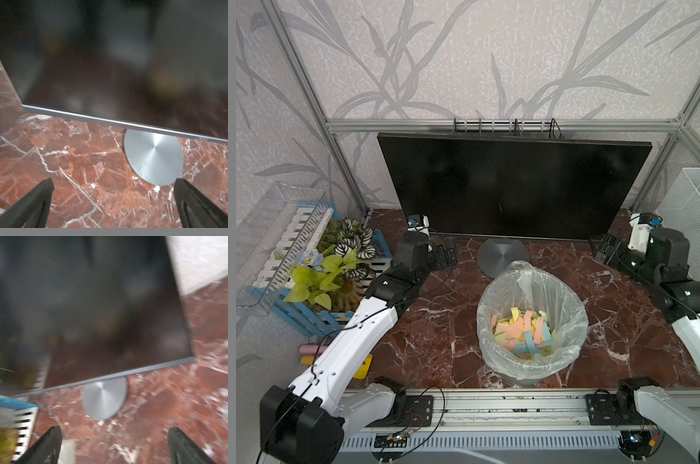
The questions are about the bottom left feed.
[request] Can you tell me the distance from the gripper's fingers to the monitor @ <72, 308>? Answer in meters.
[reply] 0.119
